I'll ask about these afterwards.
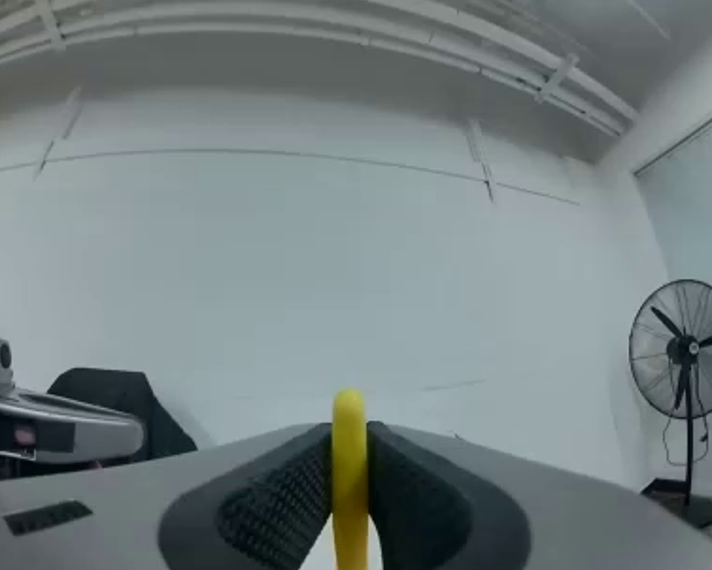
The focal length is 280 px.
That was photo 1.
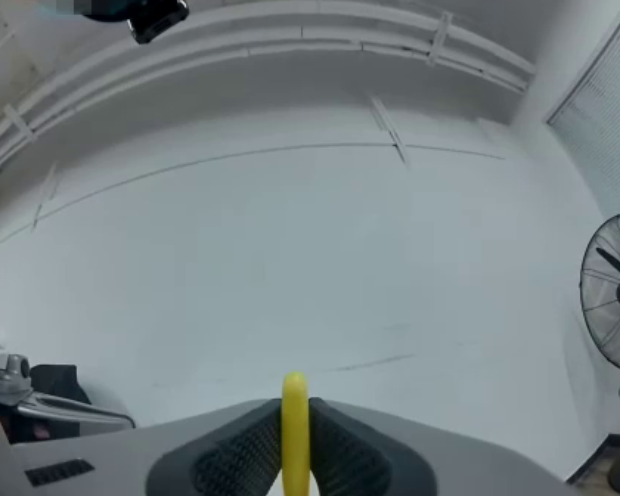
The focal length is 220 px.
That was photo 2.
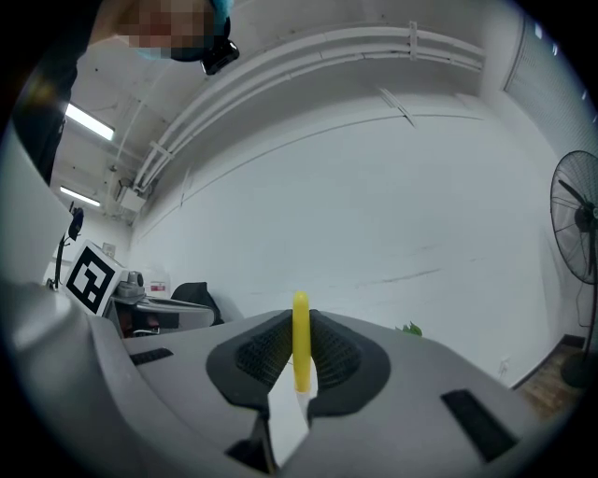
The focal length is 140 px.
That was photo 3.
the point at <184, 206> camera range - 1.430 m
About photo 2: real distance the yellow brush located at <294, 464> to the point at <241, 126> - 1.577 m
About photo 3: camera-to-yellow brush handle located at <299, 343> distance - 0.086 m
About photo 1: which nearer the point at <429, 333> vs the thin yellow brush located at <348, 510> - the thin yellow brush located at <348, 510>
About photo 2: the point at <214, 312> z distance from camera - 0.791 m
